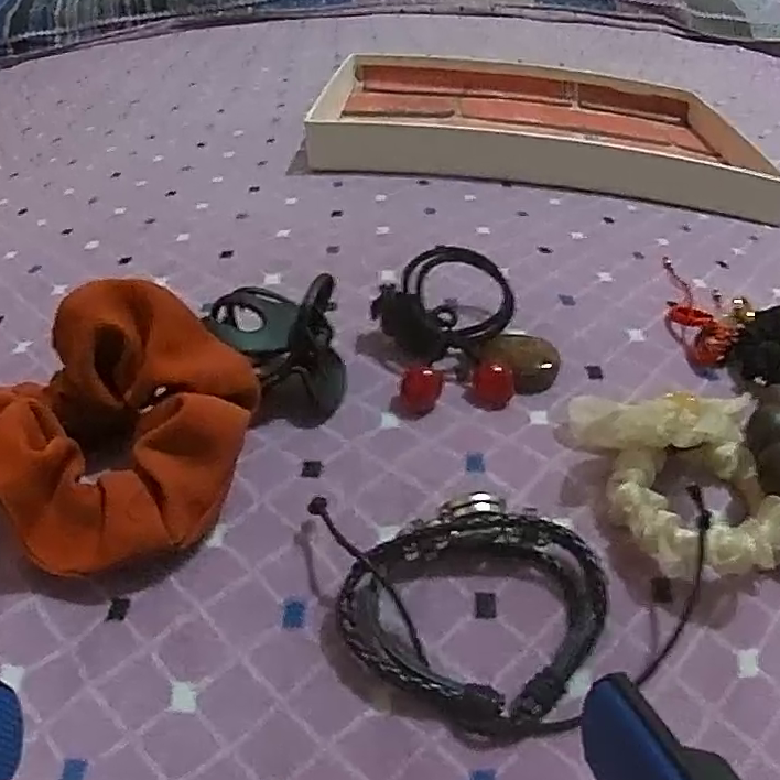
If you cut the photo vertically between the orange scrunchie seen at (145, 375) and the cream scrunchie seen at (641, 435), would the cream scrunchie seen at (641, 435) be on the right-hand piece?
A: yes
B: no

A: yes

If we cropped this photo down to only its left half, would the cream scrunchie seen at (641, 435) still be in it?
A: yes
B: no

B: no

